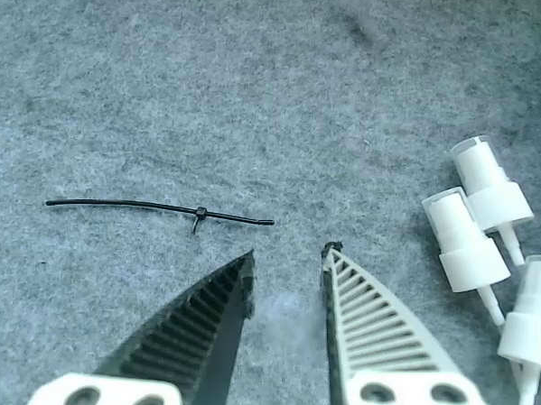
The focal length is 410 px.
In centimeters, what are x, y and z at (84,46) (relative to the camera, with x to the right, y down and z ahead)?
(-10.4, -8.7, 22.8)

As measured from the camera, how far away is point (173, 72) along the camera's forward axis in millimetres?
220

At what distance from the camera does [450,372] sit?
81 mm

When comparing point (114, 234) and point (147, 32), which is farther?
point (147, 32)

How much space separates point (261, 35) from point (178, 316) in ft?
0.569

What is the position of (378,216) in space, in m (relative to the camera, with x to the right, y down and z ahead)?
(0.050, 0.007, 0.190)

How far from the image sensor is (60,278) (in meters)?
0.187

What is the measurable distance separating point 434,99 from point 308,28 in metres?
0.078

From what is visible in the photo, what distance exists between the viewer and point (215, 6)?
0.234 meters

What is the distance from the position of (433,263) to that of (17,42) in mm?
251

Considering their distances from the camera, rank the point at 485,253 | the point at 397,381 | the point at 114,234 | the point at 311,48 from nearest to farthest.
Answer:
the point at 397,381 → the point at 485,253 → the point at 114,234 → the point at 311,48

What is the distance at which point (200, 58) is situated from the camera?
8.77 inches

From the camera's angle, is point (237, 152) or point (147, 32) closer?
point (237, 152)

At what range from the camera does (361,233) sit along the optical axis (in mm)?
188

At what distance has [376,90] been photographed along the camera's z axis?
0.695 ft

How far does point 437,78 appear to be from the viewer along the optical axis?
0.698 ft
